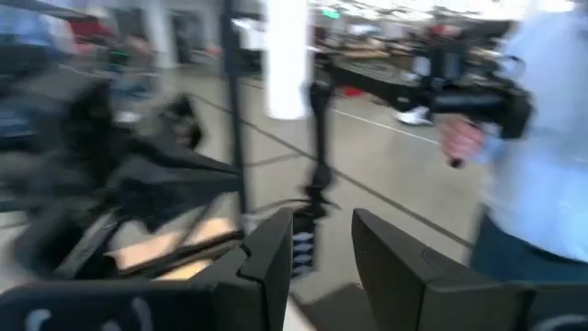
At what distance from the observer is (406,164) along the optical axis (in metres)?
2.911

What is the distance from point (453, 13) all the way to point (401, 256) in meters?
4.454

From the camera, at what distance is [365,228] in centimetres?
9.0

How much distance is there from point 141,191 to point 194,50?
420.3 centimetres

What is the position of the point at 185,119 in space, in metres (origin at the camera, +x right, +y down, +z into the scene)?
(-0.116, -0.050, 0.308)

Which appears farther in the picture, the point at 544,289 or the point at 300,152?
the point at 300,152

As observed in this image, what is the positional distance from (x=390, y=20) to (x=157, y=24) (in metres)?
2.995

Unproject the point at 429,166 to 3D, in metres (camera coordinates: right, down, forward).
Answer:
(1.277, -0.015, 2.851)

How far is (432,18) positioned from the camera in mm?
3759

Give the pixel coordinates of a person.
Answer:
[542,138]

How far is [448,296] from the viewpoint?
5.2 cm

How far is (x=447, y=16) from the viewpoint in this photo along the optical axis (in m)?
3.656

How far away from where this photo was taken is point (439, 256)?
7.0 centimetres

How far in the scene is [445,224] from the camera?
203.5cm

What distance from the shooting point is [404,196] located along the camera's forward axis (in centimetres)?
236.4

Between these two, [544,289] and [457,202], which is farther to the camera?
[457,202]

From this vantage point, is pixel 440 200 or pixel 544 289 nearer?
pixel 544 289

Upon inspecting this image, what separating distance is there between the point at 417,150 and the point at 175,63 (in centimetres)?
322.2
